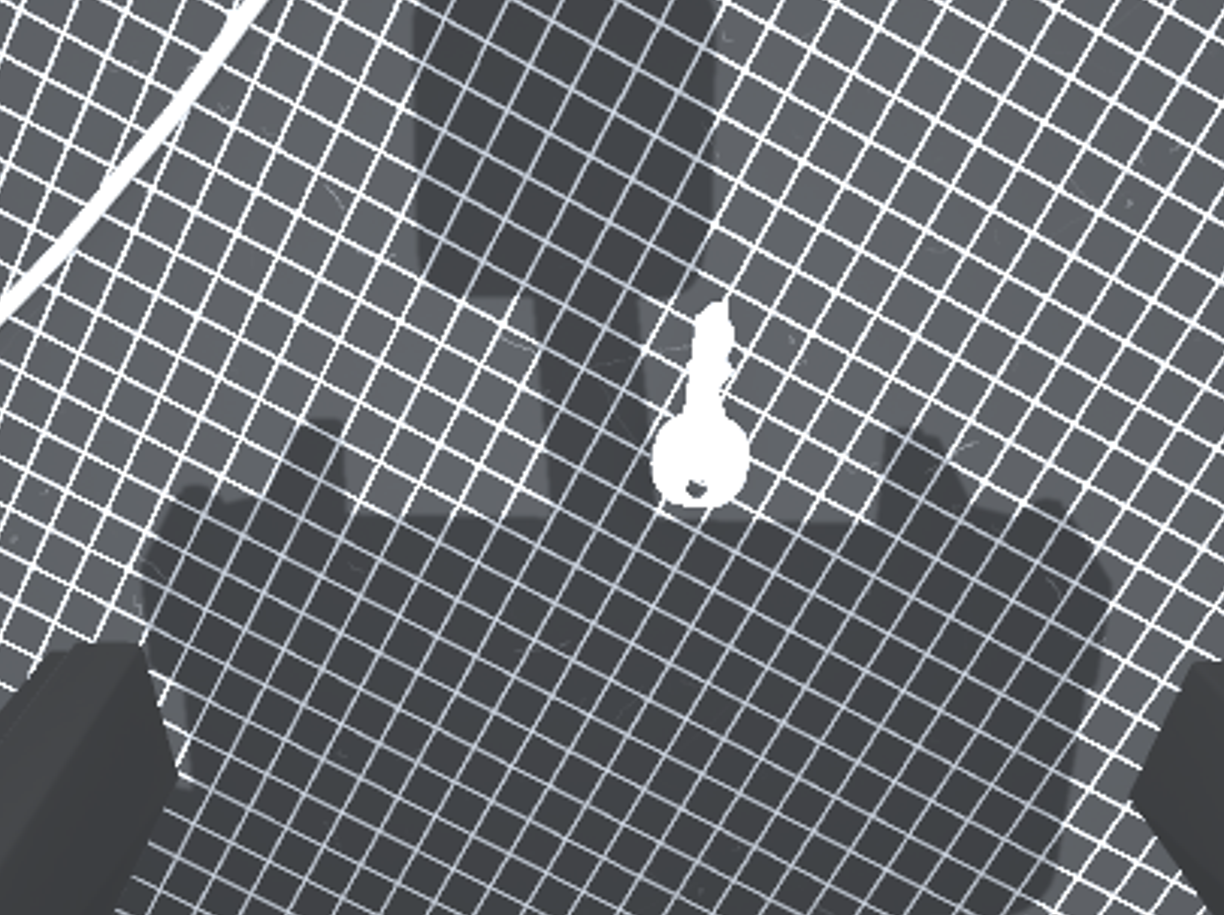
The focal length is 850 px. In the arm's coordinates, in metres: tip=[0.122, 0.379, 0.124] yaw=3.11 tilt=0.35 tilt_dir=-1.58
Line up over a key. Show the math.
Key: at (702, 424)
Where the gripper would land: (604, 515)
Error right in the picture ≈ 0.017 m
Error up in the picture ≈ 0.019 m
Picture right, in the arm's axes = (cos(yaw), sin(yaw)) = (cos(3.11), sin(3.11)) = (-1.000, 0.032)
Picture up, in the arm's axes = (-sin(yaw), cos(yaw)) = (-0.032, -1.000)
Move = error right × picture right + error up × picture up = 0.017 × (-1.000, 0.032) + 0.019 × (-0.032, -1.000) = (-0.018, -0.018) m
Goal = tip + move = (0.122, 0.379) + (-0.018, -0.018) = (0.104, 0.361) m
Length of the move = √((-0.018)² + (-0.018)²) = 0.025 m
Lined up before moving (within 0.02 m)? 0.025 ≥ 0.02, so no
